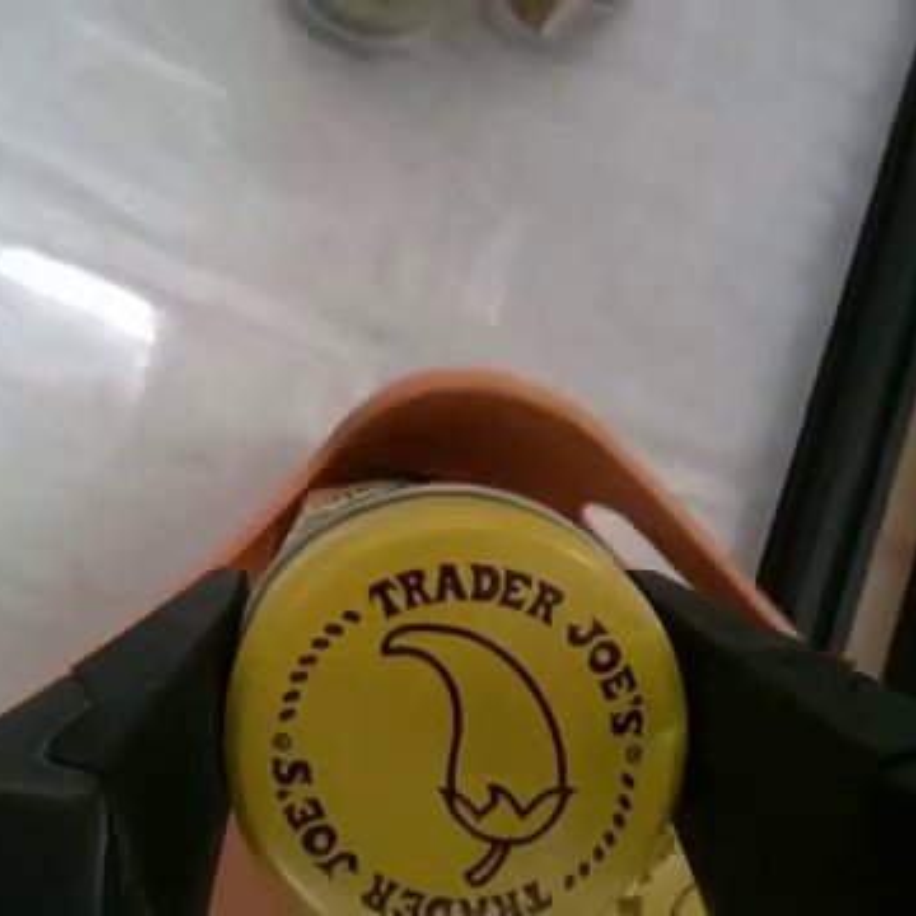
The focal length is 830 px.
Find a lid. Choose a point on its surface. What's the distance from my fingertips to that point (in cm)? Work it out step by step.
Where the fingertips would meet: at (442, 602), depth ≈ 10.9 cm
Lid: at (459, 726), depth ≈ 7.9 cm
Ahead = object depth − fingertip depth = 7.9 − 10.9 = -3.0 cm
Right of the fingertips ≈ -0.1 cm
Down from the fingertips ≈ 0.7 cm
Straight-line distance = √(ahead² + right² + down²) = √((-3.0)² + (-0.1)² + 0.7²) = 3.1 cm
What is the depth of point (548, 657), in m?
0.08
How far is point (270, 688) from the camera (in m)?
0.08
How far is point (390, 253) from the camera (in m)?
0.22
